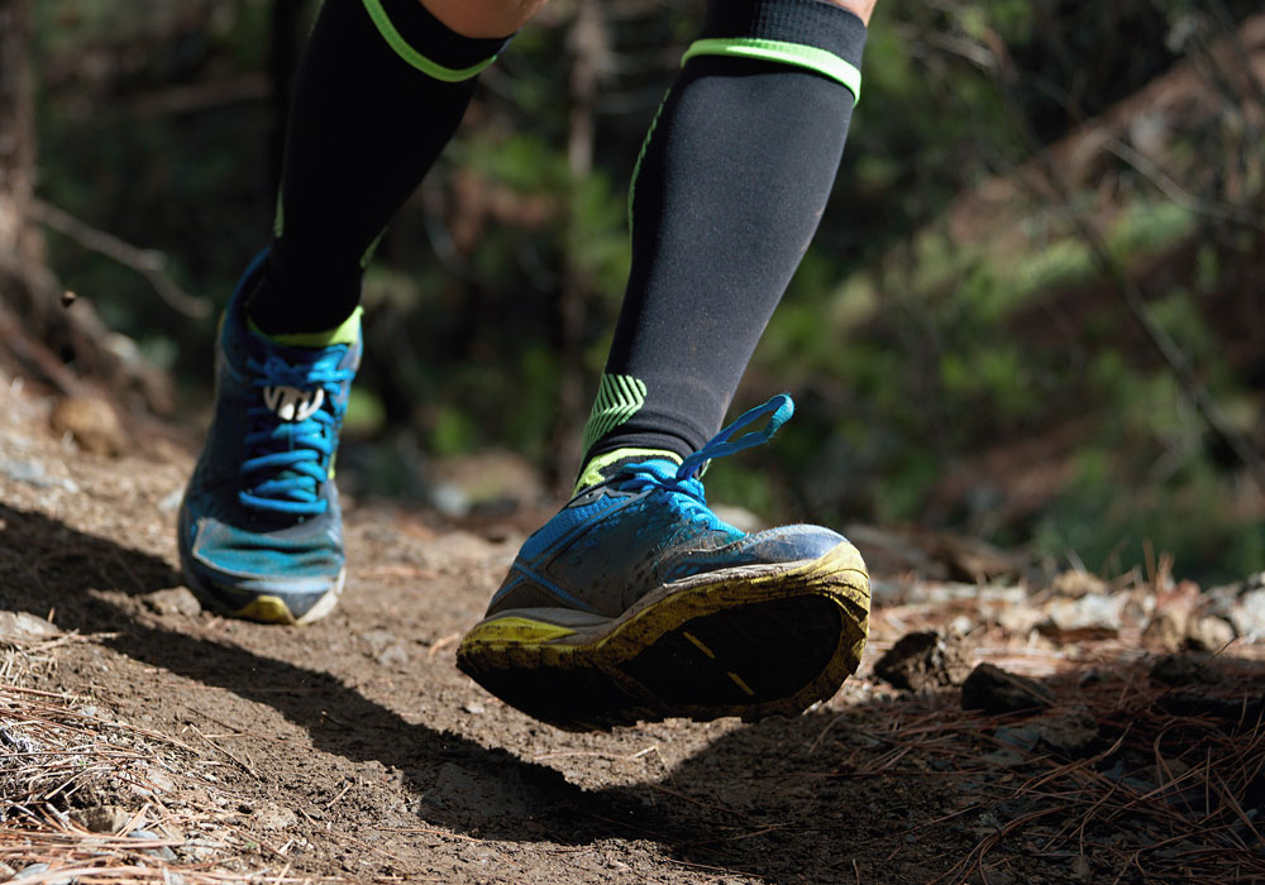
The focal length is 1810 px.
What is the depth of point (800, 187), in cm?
107.8
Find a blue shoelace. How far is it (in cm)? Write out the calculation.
Pixel: (701, 458)
Edges: (620, 489), (793, 407)
Size in pixels = sqrt((793 - 620)**2 + (489 - 407)**2) = 191 px
Real size ~ 10.8 cm
Depth = focal length * real size / size in pixels = 1810 * 10.8 / 191 = 102.3 cm
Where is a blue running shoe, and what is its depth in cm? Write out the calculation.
Pixel: (669, 603)
Edges: (464, 637), (867, 580)
Size in pixels = sqrt((867 - 464)**2 + (637 - 580)**2) = 407 px
Real size ~ 21.7 cm
Depth = focal length * real size / size in pixels = 1810 * 21.7 / 407 = 96.5 cm
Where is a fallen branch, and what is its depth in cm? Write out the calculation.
Pixel: (123, 257)
Edges: (33, 200), (210, 312)
Size in pixels = sqrt((210 - 33)**2 + (312 - 200)**2) = 209 px
Real size ~ 23.8 cm
Depth = focal length * real size / size in pixels = 1810 * 23.8 / 209 = 206.1 cm
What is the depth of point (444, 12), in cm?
103.8
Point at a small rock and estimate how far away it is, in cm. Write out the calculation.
Pixel: (925, 661)
Edges: (874, 666), (969, 659)
Size in pixels = sqrt((969 - 874)**2 + (666 - 659)**2) = 95 px
Real size ~ 6.3 cm
Depth = focal length * real size / size in pixels = 1810 * 6.3 / 95 = 120.0 cm
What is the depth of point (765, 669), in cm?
94.9
